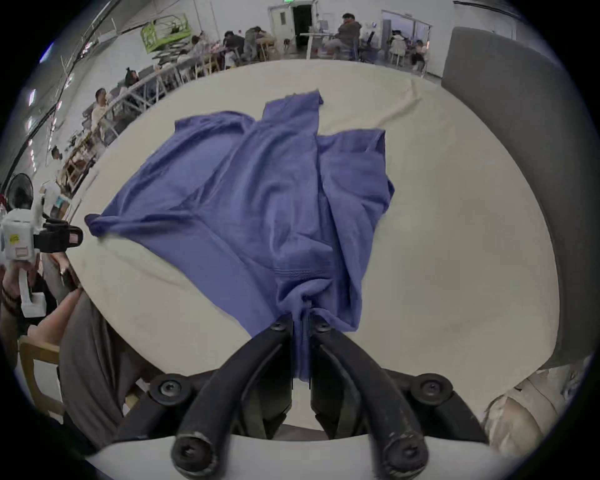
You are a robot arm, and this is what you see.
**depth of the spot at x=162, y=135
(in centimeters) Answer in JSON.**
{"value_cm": 35.5}

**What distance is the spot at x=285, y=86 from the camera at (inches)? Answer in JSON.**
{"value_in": 16.0}

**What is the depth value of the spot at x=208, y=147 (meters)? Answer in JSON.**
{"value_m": 0.217}

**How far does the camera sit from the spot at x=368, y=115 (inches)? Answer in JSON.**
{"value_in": 11.3}

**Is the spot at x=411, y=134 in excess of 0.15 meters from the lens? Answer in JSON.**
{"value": true}

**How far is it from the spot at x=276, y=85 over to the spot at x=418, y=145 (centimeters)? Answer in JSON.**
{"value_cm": 47.1}

